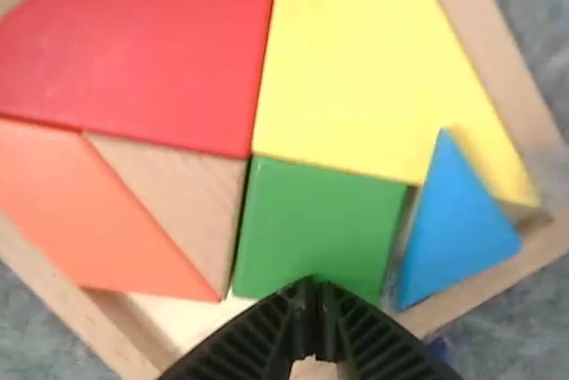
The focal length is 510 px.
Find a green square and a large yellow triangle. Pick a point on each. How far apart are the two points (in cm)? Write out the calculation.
Green square: at (325, 222), depth ≈ 11.5 cm
Large yellow triangle: at (369, 72), depth ≈ 10.7 cm
Gap across the image ≈ 3.4 cm
Depth gap = 11.5 − 10.7 = 0.8 cm
Straight-line distance = √(gap across the image² + depth gap²) = √(3.4² + 0.8²) = 3.5 cm
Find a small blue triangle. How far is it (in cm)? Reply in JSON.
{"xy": [463, 236], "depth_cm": 11.5}
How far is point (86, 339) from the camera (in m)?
0.124
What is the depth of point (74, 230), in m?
0.114
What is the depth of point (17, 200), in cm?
11.1
